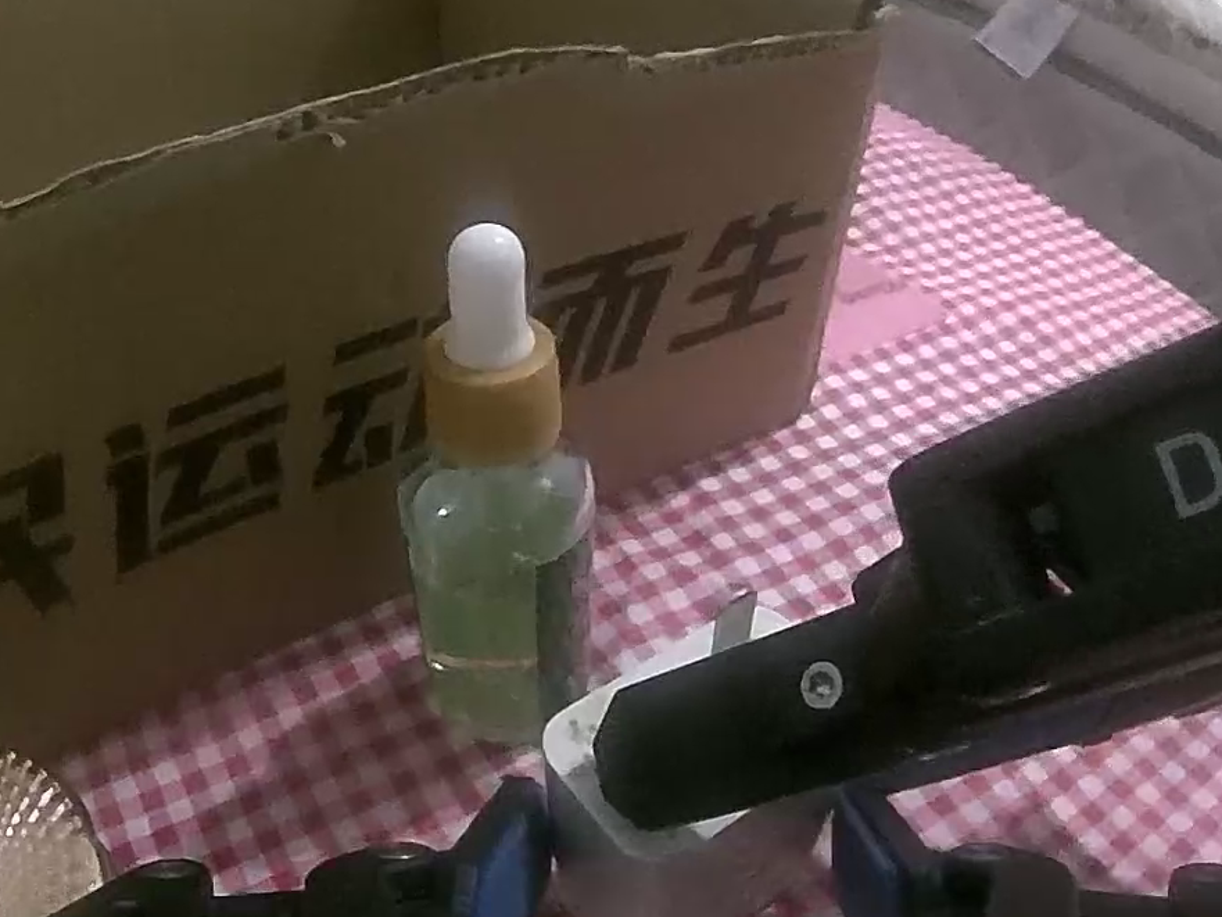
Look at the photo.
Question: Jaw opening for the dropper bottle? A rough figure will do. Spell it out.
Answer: three centimetres

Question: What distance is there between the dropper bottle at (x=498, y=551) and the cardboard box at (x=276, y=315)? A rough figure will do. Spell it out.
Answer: five centimetres

